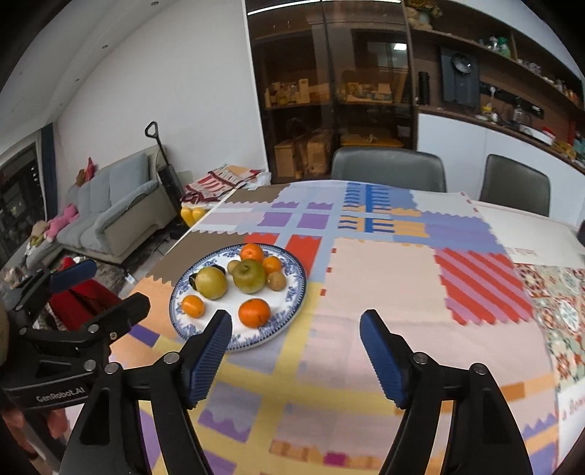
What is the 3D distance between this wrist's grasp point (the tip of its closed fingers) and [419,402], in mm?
87

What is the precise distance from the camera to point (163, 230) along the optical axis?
2.079 m

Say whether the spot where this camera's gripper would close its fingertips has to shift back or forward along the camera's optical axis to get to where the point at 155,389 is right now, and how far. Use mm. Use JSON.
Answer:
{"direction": "back", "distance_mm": 74}

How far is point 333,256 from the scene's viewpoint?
0.382 metres

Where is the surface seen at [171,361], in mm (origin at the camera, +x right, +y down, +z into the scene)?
(-49, 43, 71)

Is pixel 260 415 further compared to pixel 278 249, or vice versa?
pixel 278 249

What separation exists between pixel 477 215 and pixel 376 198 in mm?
289

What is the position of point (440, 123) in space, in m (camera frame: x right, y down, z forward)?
(0.675, -0.603, 0.772)

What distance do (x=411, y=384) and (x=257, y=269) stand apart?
10.39 inches

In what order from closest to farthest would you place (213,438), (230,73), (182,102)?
1. (213,438)
2. (230,73)
3. (182,102)

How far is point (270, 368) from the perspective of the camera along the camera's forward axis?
0.766 ft

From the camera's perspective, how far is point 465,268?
0.315m

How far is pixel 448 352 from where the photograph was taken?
211mm

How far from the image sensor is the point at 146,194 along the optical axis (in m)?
1.605

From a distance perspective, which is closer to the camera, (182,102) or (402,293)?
(402,293)

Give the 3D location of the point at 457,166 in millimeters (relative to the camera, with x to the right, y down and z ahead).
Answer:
(810, -428, 860)

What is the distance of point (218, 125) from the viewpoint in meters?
1.479

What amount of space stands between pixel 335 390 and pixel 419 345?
4.56 inches

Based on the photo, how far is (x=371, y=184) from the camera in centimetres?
62.7

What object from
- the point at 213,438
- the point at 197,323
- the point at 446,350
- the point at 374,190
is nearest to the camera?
the point at 213,438

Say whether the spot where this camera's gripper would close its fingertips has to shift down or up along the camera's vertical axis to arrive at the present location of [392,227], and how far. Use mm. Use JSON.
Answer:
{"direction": "up", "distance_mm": 88}

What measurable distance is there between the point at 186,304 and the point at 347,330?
0.729ft

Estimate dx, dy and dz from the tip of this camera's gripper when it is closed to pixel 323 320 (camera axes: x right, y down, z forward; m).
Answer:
(0.034, 0.052, 0.152)

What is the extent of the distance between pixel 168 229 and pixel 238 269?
2.175 metres

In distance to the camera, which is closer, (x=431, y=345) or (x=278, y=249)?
(x=431, y=345)

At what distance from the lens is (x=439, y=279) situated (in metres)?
0.307

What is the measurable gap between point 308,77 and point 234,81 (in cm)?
61.8
